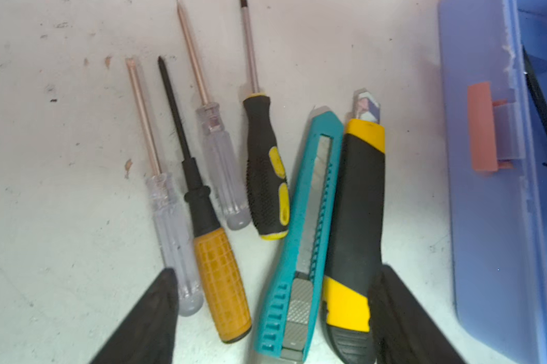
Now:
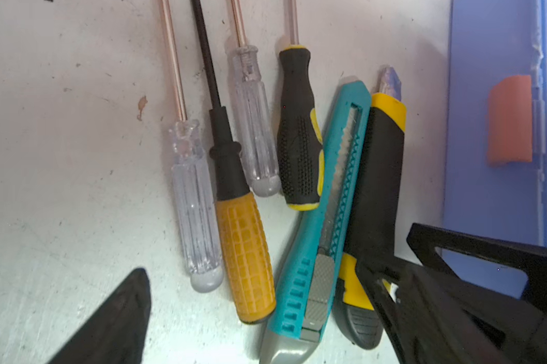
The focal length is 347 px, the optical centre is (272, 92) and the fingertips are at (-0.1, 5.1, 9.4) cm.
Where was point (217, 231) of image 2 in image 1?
[195, 262]
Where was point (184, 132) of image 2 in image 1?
[159, 184]
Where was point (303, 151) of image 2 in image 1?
[262, 186]
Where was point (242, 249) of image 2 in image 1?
[212, 277]
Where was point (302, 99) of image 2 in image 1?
[262, 140]
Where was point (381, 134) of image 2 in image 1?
[357, 158]
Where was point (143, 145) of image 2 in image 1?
[132, 198]
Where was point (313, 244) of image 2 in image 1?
[289, 270]
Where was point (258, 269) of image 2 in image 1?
[228, 294]
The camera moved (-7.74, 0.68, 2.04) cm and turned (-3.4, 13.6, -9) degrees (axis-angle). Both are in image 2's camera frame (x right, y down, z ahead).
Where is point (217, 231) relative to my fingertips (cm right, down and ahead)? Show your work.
In image 1: (195, 262)
Lens distortion: small
Without the rotation = (195, 262) rotated by (3.4, -13.6, 9) degrees = (79, 230)
Shift in x = 79 - 217 = -138 px
Pixels from centre = 79 - 272 = -193 px
Depth = (focal length × move right - pixels from centre × move ahead) / shift = (347 × (-7.74) - (-193) × 2.04) / (-138) = (-2685.78 - (-393.72)) / (-138) = -2292.06 / (-138) = 16.6 cm
Right of the camera ≈ -2.6 cm
Down from the camera ≈ 6.2 cm
Offset = (right, down, depth) - fingertips = (-2.6, 6.2, 16.6) - (-0.1, 5.1, 9.4) = (-2.5, 1.1, 7.2) cm
If I closed now, would that point be between the fingertips? no
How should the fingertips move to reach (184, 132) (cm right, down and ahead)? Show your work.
In image 1: (159, 184)
Lens distortion: small
Without the rotation = (159, 184) rotated by (3.4, -13.6, 9) degrees = (47, 144)
Shift in x = 47 - 184 = -137 px
Pixels from centre = 47 - 272 = -225 px
Depth = (focal length × move right - pixels from centre × move ahead) / shift = (347 × (-7.74) - (-225) × 2.04) / (-137) = (-2685.78 - (-459)) / (-137) = -2226.78 / (-137) = 16.3 cm
Right of the camera = (x - centre x) × depth / focal length = (184 - 272) × 16.3 / 347 = -4.1 cm
Down from the camera = (y - centre y) × depth / focal length = (132 - 92) × 16.3 / 347 = 1.9 cm
Offset = (right, down, depth) - fingertips = (-4.1, 1.9, 16.3) - (-0.1, 5.1, 9.4) = (-4.0, -3.2, 6.9) cm
If I closed now, would that point be between the fingertips? no
